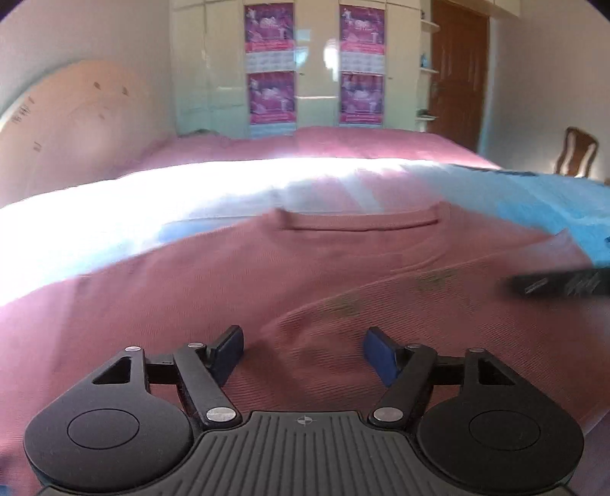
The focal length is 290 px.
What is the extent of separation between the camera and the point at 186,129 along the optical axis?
6.564ft

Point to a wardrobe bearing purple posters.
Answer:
(272, 61)

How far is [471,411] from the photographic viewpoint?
57mm

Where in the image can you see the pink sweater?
(228, 274)

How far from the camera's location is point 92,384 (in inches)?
2.41

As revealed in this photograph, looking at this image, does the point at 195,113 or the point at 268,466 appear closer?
the point at 268,466

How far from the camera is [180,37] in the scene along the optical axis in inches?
60.09

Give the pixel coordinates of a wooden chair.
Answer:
(575, 150)

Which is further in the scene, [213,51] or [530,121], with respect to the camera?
[530,121]

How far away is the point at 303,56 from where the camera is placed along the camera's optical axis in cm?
183.2

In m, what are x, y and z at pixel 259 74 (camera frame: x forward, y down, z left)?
(1.868, -1.513, 0.388)

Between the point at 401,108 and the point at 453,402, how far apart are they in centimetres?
273.9

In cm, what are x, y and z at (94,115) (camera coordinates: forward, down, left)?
(82.6, -63.8, 91.3)

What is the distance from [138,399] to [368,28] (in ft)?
8.738

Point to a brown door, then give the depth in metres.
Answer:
(459, 68), 2.329 metres

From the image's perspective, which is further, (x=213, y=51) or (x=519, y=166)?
(x=519, y=166)

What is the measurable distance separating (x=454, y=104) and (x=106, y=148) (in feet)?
11.066

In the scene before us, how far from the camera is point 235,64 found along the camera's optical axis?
5.841 feet

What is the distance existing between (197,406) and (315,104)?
2453 mm

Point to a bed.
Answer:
[553,190]

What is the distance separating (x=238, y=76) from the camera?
1845mm

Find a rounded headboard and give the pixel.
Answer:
(76, 126)

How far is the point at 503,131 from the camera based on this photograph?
252.8 centimetres
